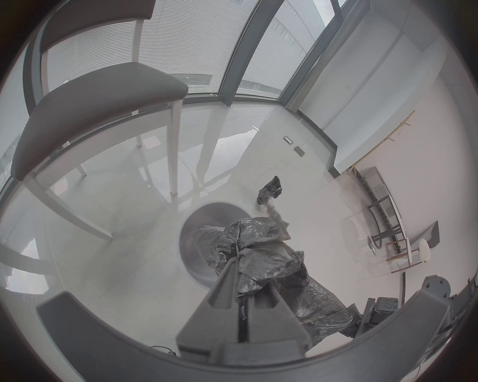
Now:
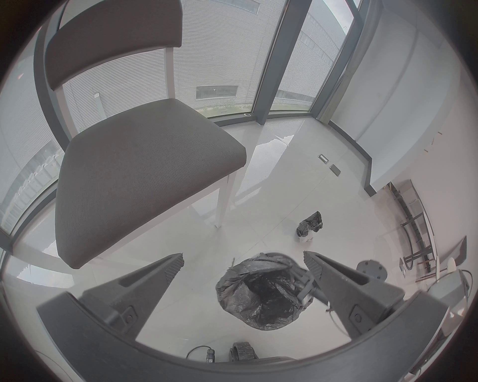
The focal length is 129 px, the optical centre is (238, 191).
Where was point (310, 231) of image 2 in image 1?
[270, 197]
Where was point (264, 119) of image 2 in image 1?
[230, 100]
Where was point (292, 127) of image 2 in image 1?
[260, 112]
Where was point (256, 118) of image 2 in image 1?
[222, 99]
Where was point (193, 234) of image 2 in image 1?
[147, 201]
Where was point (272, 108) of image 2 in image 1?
[239, 91]
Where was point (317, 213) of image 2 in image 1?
[276, 177]
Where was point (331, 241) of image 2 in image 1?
[294, 213]
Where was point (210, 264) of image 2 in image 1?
[164, 232]
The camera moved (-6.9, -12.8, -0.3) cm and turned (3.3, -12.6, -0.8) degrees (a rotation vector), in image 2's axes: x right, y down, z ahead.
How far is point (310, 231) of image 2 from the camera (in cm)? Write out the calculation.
Same point in image 1: (270, 197)
Lens distortion: too large to triangulate
Estimated depth ≈ 58.2 cm
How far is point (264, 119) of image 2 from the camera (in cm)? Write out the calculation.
Same point in image 1: (230, 100)
Lens distortion: too large to triangulate
Estimated depth ≈ 118.4 cm
